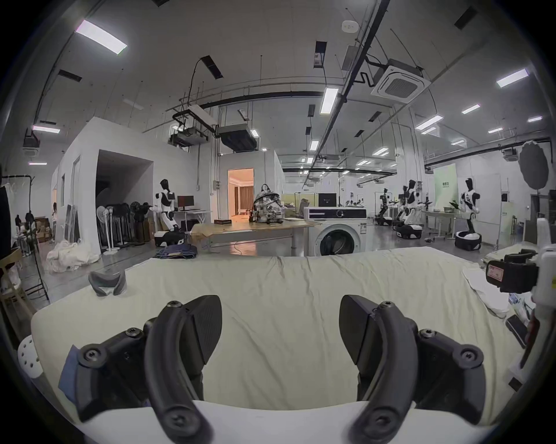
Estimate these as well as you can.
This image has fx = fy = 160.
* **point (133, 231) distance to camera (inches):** 140
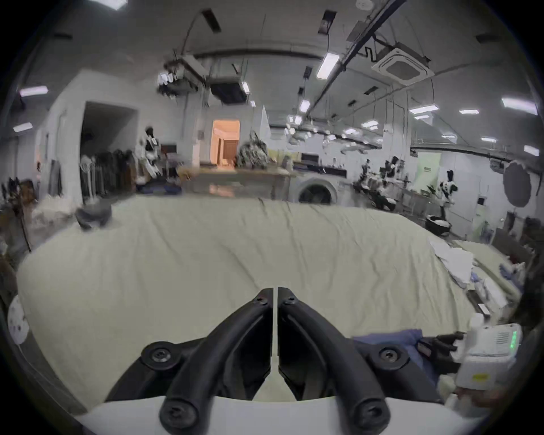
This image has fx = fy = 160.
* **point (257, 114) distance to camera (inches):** 217
